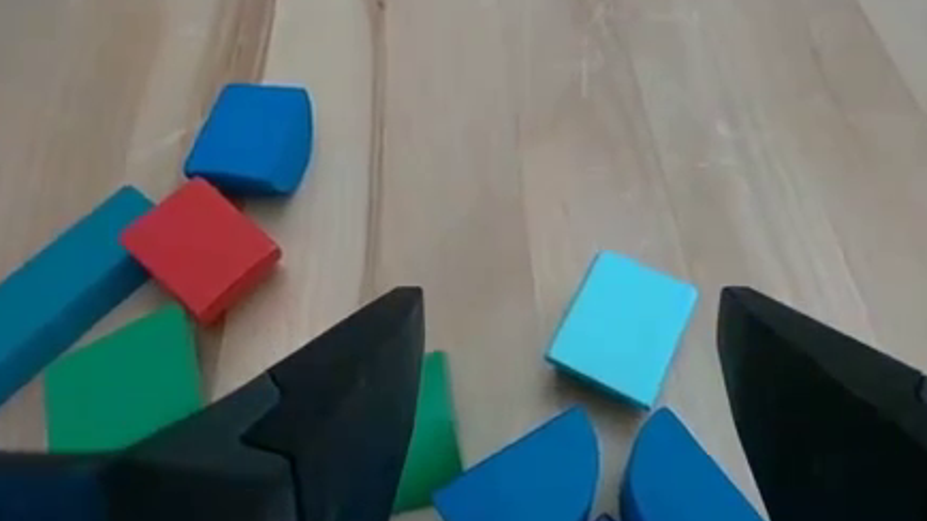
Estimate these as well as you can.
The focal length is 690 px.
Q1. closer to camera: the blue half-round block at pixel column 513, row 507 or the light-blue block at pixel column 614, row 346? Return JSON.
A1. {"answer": "blue half-round block"}

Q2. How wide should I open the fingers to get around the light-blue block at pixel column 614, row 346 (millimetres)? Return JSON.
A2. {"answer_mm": 29}

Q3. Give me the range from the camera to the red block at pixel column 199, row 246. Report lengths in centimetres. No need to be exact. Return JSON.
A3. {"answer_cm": 20}

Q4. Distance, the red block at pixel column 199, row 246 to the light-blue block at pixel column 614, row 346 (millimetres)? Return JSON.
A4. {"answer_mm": 121}

